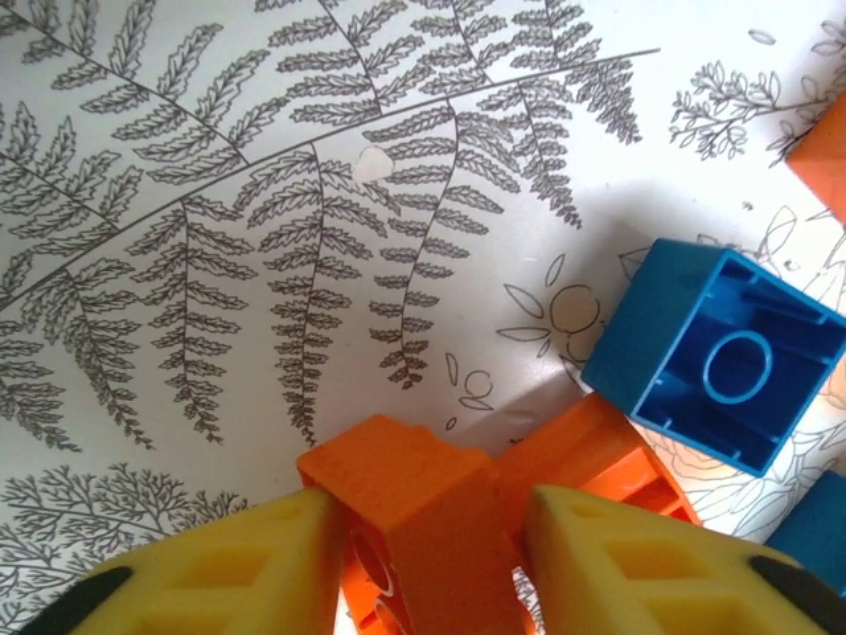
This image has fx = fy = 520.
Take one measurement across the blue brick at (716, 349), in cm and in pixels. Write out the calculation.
True span ≈ 3.1 cm
Edge pixels: (666, 435), (764, 271)
Span in the image = sqrt((764 - 666)^2 + (435 - 271)^2) = 191 px
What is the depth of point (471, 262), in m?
0.099
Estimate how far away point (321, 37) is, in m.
0.085
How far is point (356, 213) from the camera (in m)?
0.093
